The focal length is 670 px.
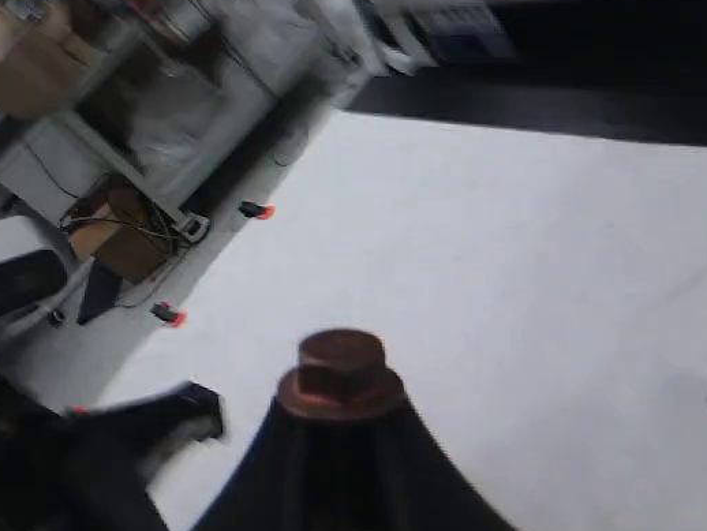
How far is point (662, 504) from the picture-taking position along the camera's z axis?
347 mm

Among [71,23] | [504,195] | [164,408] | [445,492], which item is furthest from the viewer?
[71,23]

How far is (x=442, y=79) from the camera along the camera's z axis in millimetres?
691

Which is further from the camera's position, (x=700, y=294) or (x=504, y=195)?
(x=504, y=195)

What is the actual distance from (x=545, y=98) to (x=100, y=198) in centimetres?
199.3

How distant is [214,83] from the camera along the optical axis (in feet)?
7.12

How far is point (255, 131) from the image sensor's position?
2357 millimetres

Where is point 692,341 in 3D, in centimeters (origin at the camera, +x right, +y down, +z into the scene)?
(19.0, 4.2, 38.6)

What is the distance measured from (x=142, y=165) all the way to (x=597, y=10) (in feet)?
6.13

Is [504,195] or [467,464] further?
[504,195]

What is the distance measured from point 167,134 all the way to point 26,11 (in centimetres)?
53.4

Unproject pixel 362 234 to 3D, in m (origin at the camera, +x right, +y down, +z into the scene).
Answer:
(0.008, -0.029, 0.615)

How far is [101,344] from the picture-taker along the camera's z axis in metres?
2.16

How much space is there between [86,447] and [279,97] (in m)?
2.03

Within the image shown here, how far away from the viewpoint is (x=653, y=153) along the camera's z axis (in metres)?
0.48

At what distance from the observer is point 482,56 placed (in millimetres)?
706

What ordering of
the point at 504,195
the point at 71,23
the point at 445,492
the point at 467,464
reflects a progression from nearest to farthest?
1. the point at 445,492
2. the point at 467,464
3. the point at 504,195
4. the point at 71,23

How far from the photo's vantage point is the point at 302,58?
2.17m

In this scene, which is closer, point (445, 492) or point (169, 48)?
point (445, 492)

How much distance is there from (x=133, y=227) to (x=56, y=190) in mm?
393

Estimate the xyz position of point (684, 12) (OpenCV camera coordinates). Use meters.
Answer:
(0.250, -0.191, 0.509)

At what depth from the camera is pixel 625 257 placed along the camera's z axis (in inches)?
17.40

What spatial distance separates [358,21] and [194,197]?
119.5 cm
